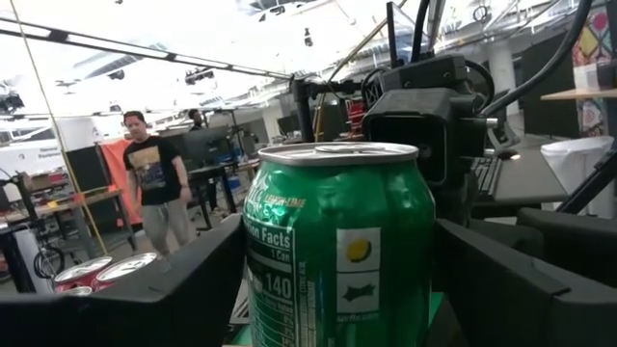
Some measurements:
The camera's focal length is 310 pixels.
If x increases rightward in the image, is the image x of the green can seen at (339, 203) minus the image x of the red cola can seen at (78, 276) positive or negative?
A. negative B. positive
B
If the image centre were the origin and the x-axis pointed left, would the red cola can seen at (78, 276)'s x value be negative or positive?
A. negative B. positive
B
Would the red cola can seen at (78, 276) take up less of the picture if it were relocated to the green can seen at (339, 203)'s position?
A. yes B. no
B
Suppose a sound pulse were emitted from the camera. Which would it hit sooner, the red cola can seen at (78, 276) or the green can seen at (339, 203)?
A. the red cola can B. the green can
B
